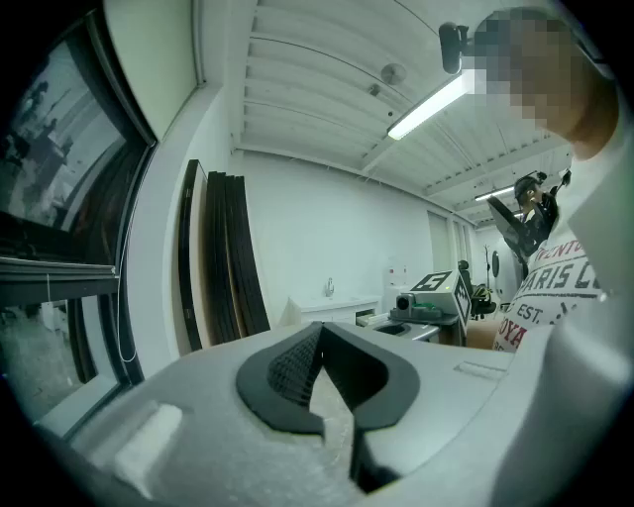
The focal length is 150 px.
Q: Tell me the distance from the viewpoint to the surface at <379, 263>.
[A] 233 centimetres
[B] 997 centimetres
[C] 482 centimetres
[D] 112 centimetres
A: A
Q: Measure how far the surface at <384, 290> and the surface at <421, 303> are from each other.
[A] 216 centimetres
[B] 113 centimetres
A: A
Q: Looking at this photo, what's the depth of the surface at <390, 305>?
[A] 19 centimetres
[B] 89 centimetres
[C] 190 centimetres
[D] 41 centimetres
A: C
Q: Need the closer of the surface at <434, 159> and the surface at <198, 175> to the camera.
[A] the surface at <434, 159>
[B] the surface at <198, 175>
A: B
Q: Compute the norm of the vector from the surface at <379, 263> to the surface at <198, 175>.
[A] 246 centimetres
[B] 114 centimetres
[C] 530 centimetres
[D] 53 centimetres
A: A
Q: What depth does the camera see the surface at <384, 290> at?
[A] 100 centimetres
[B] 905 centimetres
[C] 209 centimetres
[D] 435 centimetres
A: C
